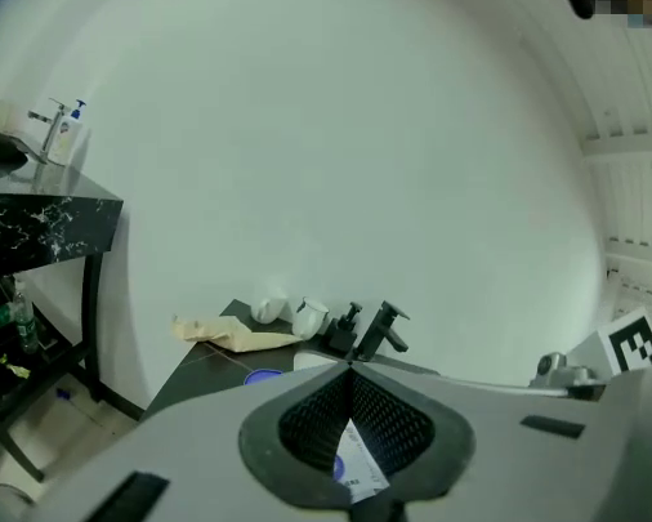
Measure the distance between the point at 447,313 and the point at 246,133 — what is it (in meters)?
0.836

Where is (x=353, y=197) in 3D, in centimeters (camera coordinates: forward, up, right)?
(50.6, 17.0, 7.2)

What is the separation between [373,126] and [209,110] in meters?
0.450

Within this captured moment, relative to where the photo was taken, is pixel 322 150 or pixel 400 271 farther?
pixel 400 271

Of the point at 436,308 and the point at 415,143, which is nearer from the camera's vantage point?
the point at 415,143

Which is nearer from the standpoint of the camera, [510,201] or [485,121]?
[485,121]

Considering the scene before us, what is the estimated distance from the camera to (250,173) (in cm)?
46.3

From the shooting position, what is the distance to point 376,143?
489 mm

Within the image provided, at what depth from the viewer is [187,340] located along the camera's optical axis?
0.873ft

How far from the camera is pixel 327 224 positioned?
0.509 m

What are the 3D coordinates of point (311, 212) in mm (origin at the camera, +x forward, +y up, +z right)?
(498, 127, -39)

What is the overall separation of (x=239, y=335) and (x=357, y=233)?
14.80 inches

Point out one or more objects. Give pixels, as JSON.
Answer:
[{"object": "pack", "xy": [360, 462]}]

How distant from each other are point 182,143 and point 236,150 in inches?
6.28

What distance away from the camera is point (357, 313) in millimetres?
556

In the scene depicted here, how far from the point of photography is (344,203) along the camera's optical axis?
506mm

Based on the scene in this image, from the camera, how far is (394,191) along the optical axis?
51.4cm

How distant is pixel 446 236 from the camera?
0.548 metres
